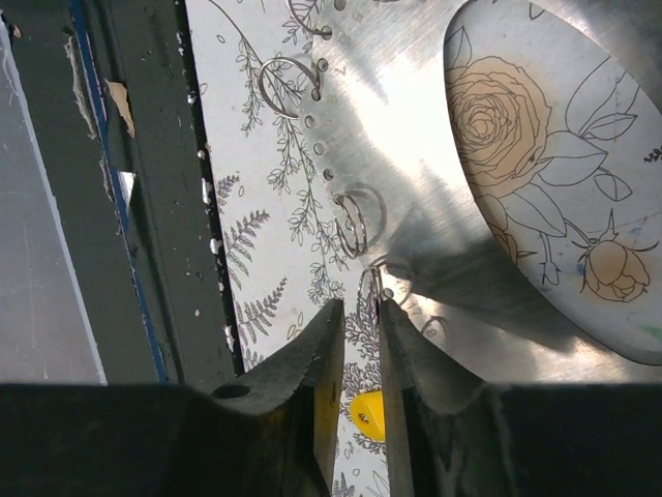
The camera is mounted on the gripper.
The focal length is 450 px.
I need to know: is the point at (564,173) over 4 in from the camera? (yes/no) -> yes
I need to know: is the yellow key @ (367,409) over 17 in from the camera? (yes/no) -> no
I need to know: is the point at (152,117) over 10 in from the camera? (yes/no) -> no
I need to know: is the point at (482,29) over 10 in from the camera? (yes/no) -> no
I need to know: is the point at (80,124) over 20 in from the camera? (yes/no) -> no
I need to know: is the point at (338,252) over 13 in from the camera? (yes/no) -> no
